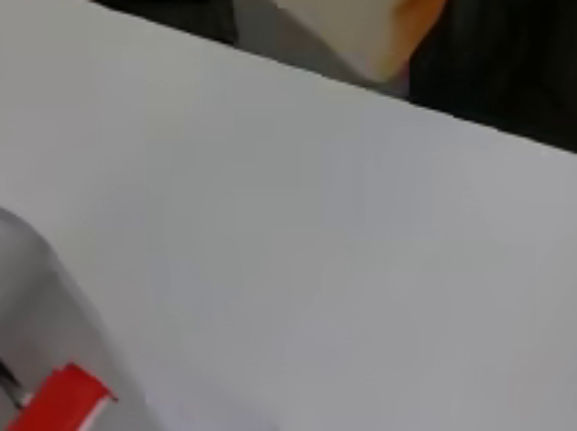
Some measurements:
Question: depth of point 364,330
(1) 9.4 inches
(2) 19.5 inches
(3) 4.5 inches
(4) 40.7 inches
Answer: 2

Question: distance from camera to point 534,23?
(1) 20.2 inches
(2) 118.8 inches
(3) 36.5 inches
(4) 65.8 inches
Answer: 4

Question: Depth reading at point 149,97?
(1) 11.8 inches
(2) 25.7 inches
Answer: 2

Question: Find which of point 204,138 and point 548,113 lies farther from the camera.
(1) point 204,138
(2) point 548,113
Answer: 2

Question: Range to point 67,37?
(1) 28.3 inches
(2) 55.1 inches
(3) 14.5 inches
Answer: 1

